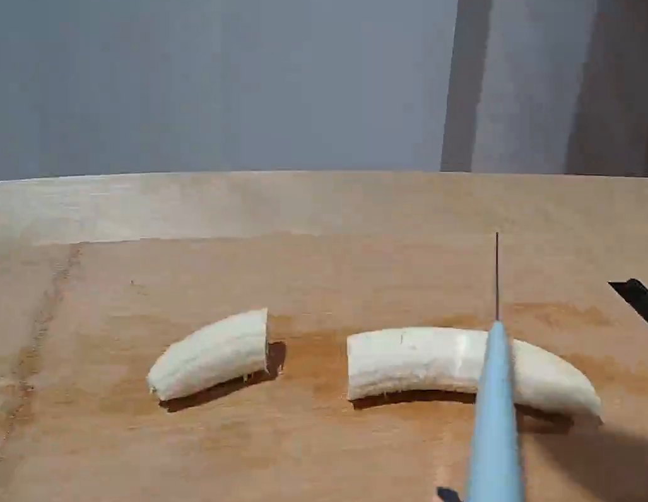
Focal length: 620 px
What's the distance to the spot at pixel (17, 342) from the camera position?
The distance from the camera to the spot at pixel (17, 342) is 0.312 m.
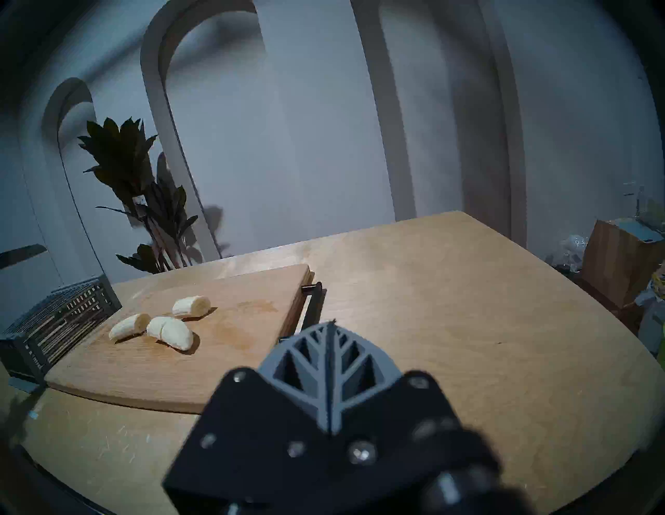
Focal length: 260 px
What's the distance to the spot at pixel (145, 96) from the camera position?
The distance from the camera to the spot at pixel (145, 96) is 1.311 m.
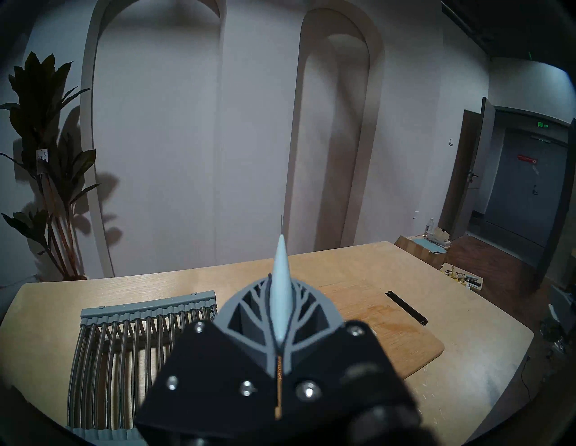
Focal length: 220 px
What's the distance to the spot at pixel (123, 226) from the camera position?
The distance from the camera to the spot at pixel (123, 226) is 1.442 m.
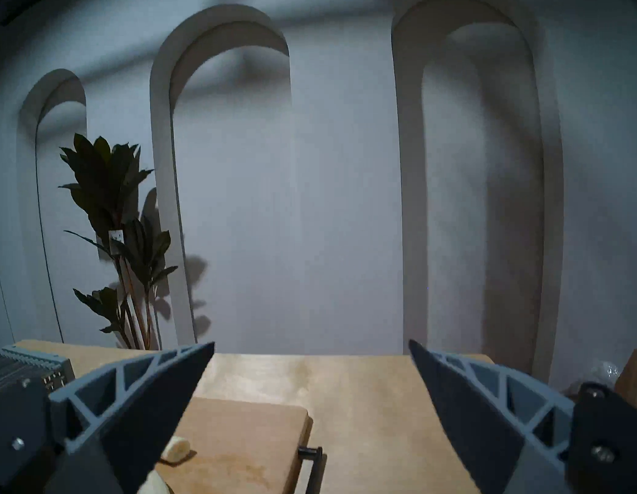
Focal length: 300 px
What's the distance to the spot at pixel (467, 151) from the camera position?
The distance from the camera to the spot at pixel (467, 151) is 1.529 m.
